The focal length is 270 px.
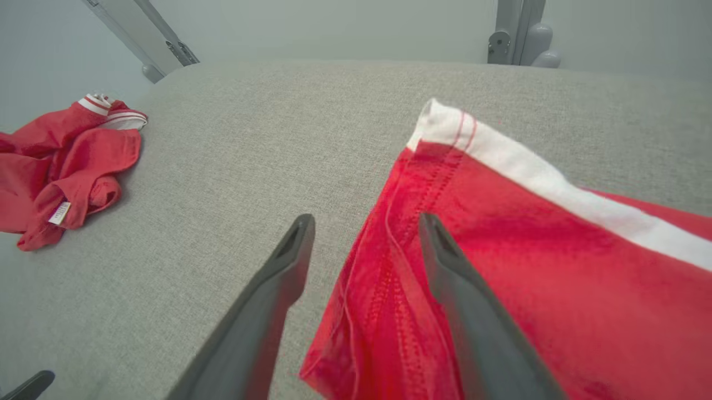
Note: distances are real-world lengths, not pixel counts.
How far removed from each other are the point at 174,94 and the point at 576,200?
0.476m

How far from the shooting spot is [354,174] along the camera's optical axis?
0.693ft

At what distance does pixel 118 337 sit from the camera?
0.665 feet

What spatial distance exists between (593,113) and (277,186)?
0.239 meters

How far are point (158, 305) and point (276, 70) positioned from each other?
27.6 cm

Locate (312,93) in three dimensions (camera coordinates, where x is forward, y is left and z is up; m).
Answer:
(0.284, 0.044, 0.110)

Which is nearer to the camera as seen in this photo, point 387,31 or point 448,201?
point 448,201

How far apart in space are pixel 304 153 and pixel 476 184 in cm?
14.3

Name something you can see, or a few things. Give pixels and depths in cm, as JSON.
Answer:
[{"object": "garment", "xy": [528, 233], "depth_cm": 14.9}]

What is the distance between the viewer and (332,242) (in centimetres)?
18.7

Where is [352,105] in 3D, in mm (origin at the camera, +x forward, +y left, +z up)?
(255, 2, 87)

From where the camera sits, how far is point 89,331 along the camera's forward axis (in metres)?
0.215

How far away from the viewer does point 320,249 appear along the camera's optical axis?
18.7 cm

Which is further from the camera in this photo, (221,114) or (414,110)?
(221,114)

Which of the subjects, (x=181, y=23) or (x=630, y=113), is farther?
(x=181, y=23)

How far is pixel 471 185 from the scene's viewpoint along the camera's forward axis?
16.1cm

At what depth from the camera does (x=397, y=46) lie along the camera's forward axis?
1.696 ft

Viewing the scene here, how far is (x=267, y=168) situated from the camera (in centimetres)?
24.4
